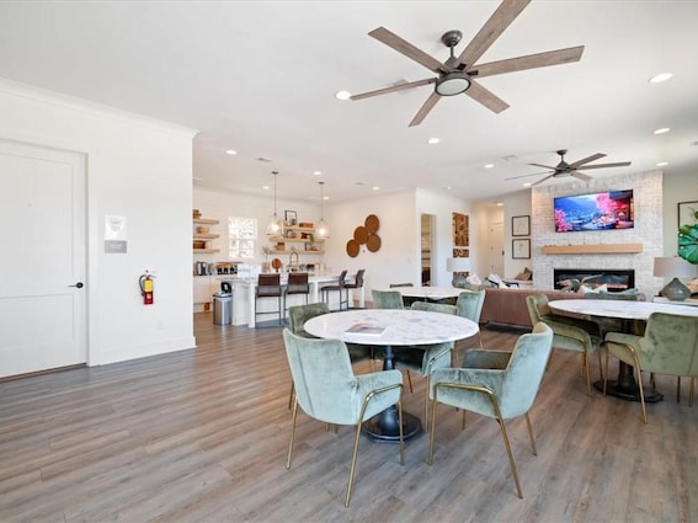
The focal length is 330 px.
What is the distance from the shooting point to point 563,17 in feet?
8.05

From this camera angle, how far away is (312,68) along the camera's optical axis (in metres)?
3.01

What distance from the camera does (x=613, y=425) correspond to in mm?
2516

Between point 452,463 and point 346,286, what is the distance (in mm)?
5445

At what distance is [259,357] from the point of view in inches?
164

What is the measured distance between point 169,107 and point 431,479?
14.2ft

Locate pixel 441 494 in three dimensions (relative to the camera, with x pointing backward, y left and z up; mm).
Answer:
(-1768, -482, -1223)

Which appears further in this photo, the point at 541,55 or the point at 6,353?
the point at 6,353

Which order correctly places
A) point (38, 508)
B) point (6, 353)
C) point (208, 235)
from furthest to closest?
point (208, 235) > point (6, 353) > point (38, 508)

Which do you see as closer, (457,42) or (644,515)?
(644,515)

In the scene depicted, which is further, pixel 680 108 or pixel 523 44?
pixel 680 108

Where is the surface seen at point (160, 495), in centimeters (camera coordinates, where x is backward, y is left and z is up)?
(-172, 99, -123)

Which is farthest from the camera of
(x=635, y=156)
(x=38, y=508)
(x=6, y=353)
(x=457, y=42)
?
(x=635, y=156)

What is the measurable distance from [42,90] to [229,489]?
4178mm

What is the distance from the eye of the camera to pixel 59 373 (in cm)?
348

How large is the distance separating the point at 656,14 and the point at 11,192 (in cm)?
582

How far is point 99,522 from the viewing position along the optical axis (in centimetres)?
154

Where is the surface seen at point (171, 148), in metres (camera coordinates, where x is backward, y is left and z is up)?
(-4.34, 2.35, 1.50)

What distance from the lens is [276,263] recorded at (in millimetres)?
9124

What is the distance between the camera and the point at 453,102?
381 cm

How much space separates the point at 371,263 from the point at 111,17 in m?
7.66

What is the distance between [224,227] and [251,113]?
16.7 feet

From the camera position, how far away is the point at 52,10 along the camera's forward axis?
227 cm
